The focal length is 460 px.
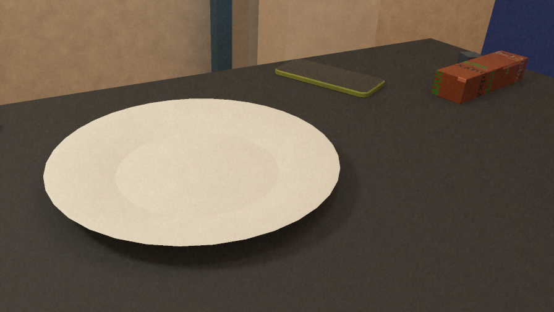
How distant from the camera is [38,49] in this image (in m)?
2.455

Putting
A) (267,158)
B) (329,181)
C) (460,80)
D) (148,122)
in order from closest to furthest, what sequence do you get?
(329,181)
(267,158)
(148,122)
(460,80)

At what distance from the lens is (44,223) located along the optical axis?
363 mm

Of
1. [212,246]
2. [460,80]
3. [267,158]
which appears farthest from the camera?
[460,80]

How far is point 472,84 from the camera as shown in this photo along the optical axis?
2.037ft

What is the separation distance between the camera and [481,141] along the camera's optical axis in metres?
0.528

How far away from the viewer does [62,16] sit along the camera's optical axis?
242.3 cm

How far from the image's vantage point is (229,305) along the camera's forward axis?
0.984 ft

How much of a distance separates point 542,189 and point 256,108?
0.996ft

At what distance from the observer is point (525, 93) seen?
67.4cm

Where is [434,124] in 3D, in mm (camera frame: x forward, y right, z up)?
(562, 191, 38)

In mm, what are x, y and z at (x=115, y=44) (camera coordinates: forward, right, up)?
(2586, -904, 624)

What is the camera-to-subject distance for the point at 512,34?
3.242 ft

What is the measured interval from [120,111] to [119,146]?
57mm

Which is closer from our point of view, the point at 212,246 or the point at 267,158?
the point at 212,246

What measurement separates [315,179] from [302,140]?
76 millimetres

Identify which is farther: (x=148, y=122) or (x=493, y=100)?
(x=493, y=100)

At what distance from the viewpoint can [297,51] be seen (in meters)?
1.713

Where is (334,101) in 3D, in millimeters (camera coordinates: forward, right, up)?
(609, 76, 71)

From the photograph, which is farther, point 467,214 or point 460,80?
point 460,80

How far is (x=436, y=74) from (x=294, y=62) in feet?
0.697

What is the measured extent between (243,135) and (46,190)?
0.204 m

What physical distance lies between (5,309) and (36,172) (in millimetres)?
168
